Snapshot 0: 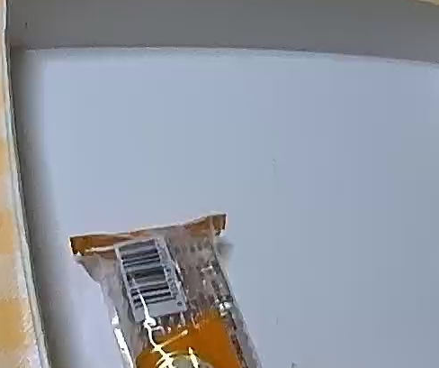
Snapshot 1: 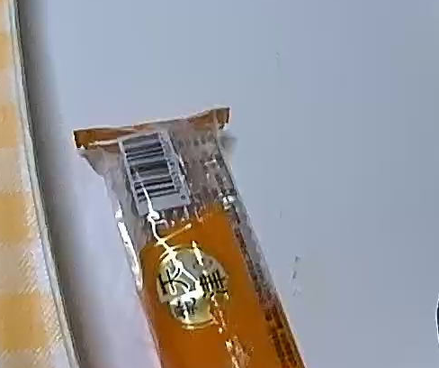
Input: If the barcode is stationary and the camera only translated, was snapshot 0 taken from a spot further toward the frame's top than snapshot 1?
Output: Yes
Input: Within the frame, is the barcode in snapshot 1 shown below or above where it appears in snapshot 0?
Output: Above
